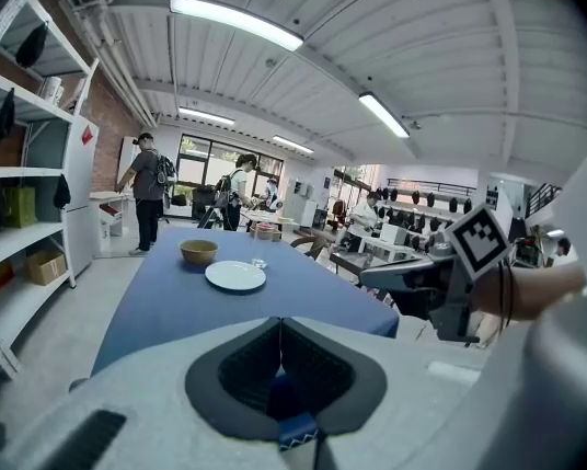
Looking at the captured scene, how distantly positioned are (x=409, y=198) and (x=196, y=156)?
578.3 cm

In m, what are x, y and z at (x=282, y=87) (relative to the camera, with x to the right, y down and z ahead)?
(-0.144, -2.479, 2.227)

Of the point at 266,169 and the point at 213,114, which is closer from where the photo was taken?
the point at 213,114

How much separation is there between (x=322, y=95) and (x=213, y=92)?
81.49 inches

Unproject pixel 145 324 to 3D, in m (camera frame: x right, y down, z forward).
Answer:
(-0.224, 0.138, 0.176)

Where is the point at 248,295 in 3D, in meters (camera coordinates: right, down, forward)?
(-0.100, 0.134, 0.344)

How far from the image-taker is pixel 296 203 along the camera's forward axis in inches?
229.18

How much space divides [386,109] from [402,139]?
4.451 feet

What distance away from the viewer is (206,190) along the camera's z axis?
10.595 ft

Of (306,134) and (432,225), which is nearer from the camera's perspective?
(432,225)

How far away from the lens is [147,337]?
0.158 meters

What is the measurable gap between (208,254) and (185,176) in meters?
5.169

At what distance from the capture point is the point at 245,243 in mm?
717

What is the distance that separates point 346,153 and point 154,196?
15.840ft

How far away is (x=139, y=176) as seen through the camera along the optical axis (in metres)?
1.580

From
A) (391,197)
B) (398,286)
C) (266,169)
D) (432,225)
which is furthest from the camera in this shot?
(266,169)

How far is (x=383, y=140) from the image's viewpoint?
3.300 m

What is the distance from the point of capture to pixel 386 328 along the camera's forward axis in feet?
1.128

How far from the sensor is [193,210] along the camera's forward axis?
10.063 ft

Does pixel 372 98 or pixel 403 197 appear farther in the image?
pixel 403 197

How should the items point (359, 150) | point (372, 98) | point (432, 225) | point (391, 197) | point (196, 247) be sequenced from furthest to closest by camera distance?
1. point (359, 150)
2. point (391, 197)
3. point (432, 225)
4. point (372, 98)
5. point (196, 247)

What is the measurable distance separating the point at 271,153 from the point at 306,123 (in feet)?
6.550

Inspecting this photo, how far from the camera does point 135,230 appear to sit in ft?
7.979
